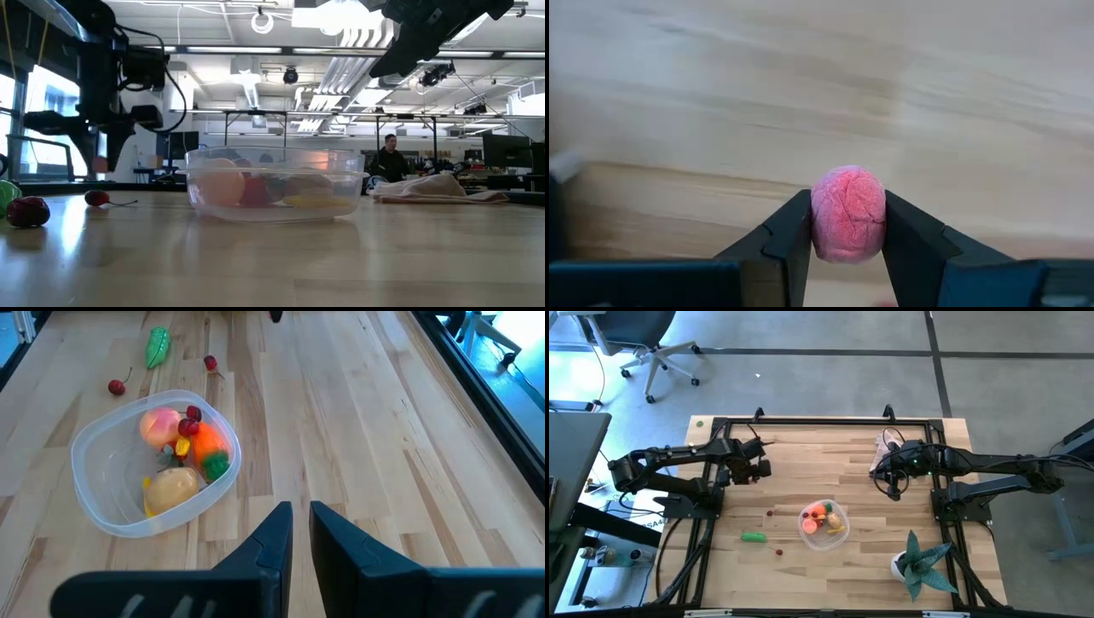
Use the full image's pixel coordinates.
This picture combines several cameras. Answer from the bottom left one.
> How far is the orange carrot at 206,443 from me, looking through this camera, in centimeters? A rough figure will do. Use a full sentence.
The distance from the camera to the orange carrot at 206,443 comes out to 33 cm.
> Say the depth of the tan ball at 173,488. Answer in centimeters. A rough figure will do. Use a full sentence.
The estimated depth of the tan ball at 173,488 from the camera is 28 cm.
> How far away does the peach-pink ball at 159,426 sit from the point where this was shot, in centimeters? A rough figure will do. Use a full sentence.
In this image, the depth of the peach-pink ball at 159,426 is roughly 33 cm.
